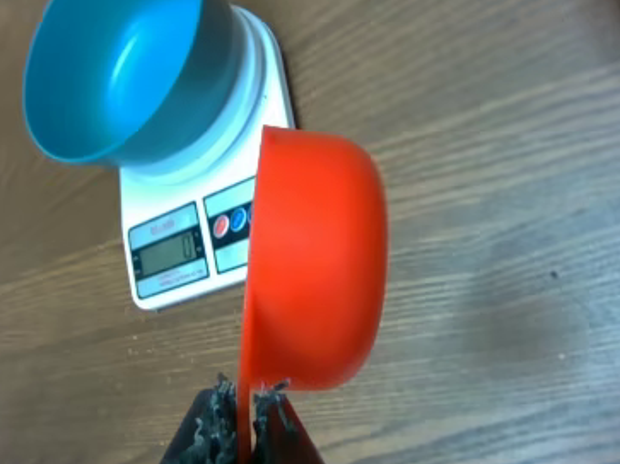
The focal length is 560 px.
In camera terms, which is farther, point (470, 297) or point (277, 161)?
point (470, 297)

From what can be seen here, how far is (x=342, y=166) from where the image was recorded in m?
0.108

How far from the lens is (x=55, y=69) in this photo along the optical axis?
0.397 m

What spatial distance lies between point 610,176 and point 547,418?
12.2 centimetres

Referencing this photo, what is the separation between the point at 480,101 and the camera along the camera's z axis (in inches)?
12.87

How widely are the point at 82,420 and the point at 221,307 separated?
0.510 feet

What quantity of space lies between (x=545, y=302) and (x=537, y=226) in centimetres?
4.0

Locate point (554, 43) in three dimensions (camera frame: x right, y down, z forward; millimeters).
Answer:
(133, -104, 314)

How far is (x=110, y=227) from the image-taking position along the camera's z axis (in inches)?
17.91

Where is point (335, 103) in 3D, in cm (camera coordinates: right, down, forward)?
(1.6, -8.7, 37.4)

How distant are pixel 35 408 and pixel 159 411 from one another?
0.144 m

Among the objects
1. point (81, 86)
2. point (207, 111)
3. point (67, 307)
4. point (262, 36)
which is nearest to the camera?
point (207, 111)

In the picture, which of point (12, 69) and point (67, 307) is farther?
point (12, 69)

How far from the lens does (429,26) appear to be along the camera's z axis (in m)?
0.353

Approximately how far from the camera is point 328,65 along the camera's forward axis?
0.384m

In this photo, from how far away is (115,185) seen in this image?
1.527 feet

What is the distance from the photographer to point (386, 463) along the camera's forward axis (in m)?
0.308

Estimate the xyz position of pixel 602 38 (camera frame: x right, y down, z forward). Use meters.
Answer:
(0.153, -0.102, 0.303)

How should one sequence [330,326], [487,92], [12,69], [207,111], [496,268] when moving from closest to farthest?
[330,326] → [496,268] → [487,92] → [207,111] → [12,69]

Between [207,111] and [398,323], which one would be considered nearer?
[398,323]

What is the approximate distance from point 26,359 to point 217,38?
33.5 cm

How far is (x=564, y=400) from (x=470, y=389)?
0.141 feet

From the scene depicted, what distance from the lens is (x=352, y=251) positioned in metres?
0.101
